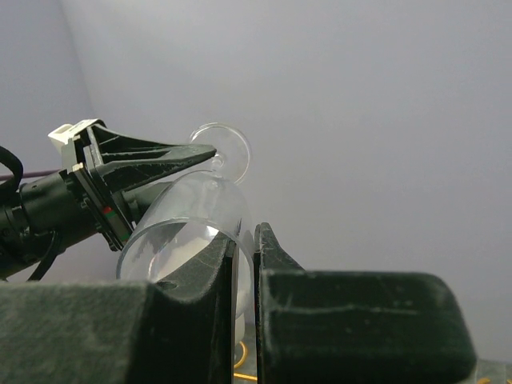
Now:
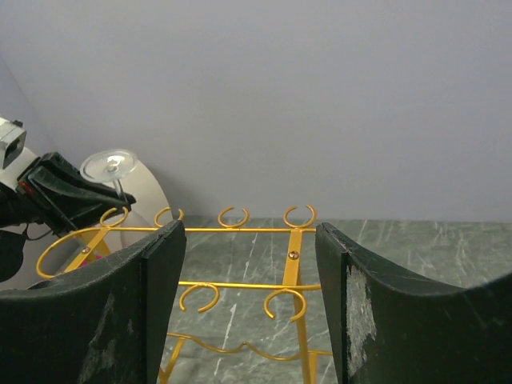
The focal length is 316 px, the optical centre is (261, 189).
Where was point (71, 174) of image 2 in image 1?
moved
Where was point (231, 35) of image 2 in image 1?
[337, 144]
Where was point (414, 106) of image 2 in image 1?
out of view
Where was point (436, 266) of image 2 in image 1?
out of view
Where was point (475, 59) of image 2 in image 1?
out of view
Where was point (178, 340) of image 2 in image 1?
out of view
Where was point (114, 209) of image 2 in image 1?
moved
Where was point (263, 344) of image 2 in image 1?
out of view
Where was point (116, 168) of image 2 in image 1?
moved
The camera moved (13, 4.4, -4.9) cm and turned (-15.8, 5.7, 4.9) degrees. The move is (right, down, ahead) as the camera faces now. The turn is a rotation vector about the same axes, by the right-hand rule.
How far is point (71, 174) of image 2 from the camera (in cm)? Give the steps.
In image 1: it moved, so can't triangulate
Depth ≈ 42.2 cm
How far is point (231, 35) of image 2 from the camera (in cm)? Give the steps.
In image 1: (337, 144)
Lens distortion: small
With the camera's turn undone = (337, 144) rotated by (15.8, -5.7, -4.9) degrees = (301, 45)
Parallax in x = 301 - 231 = 70 px
Pixels from centre = 301 - 261 = 40 px
Depth = (focal length × move right - pixels from centre × move ahead) / parallax = (316 × 13 - 40 × (-4.9)) / 70 = (4108 - (-196)) / 70 = 4304 / 70 = 61.5 cm
